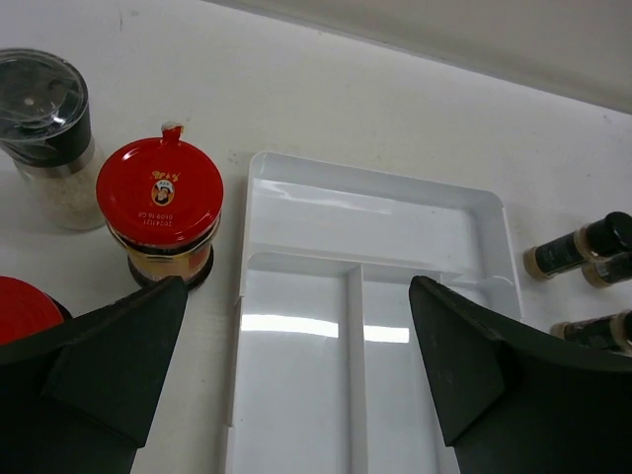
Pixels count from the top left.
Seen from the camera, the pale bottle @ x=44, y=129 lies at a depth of 20.7 centimetres.
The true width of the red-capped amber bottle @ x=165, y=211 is 6.4 centimetres.
